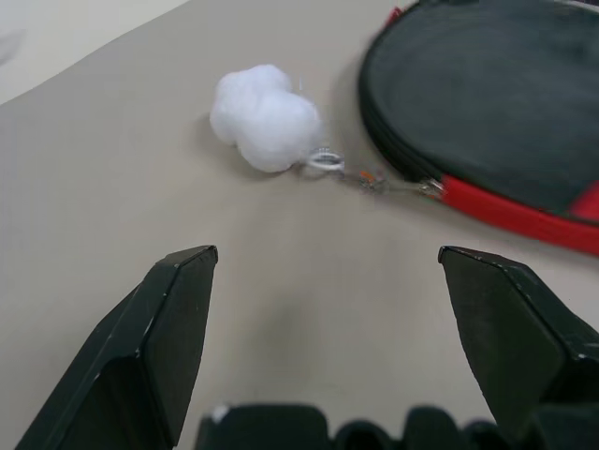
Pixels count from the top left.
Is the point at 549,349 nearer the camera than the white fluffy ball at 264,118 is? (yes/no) Yes
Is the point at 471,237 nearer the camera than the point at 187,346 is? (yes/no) No
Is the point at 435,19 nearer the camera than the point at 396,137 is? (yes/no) No
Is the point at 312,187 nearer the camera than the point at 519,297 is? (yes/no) No
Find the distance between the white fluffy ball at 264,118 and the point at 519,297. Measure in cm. The distance is about 13.4 cm.
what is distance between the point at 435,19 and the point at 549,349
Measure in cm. Just about 23.0 cm.
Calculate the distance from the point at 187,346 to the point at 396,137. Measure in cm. About 14.2 cm, straight-line.
